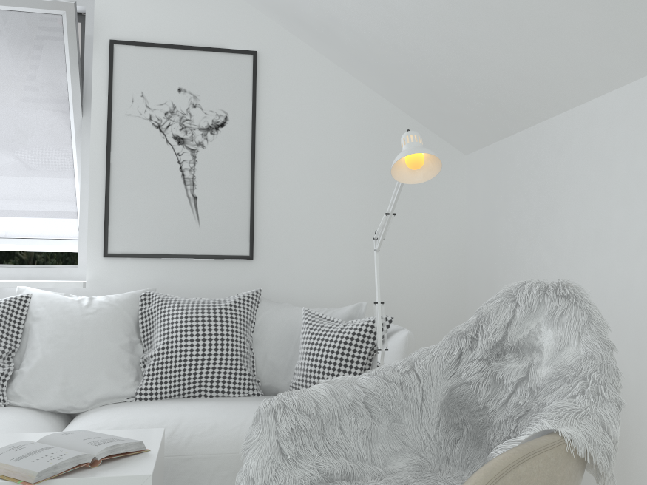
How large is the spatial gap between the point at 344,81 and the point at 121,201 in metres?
1.29

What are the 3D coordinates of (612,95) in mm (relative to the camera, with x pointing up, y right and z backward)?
(515, 1010, -2256)

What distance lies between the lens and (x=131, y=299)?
2.88m

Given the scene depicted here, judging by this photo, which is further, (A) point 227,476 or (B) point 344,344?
(B) point 344,344

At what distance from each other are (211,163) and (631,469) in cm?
228

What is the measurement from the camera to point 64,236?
3.68m

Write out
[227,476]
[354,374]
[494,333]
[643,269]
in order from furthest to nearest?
[354,374]
[227,476]
[643,269]
[494,333]

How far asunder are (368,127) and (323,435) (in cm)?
217

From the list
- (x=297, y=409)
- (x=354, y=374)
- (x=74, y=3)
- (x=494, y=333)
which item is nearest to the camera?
(x=297, y=409)

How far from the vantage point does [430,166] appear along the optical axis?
1.80 metres

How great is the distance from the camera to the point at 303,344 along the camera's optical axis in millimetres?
2634

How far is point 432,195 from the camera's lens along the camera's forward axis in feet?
11.6

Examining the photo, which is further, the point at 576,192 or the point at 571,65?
the point at 576,192

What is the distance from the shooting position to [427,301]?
11.5 feet

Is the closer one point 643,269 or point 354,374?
point 643,269

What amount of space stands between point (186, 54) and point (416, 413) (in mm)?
2316

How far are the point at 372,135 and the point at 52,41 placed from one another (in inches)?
64.7

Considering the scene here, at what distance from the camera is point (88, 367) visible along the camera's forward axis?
2621 mm

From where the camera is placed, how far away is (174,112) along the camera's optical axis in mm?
3296

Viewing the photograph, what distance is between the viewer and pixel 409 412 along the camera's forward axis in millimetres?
1722

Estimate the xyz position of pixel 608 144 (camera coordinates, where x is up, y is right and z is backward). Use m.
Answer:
(0.34, 1.00, -2.27)

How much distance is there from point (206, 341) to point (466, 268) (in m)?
1.52

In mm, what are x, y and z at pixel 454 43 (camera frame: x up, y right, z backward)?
(790, 519, -2578)
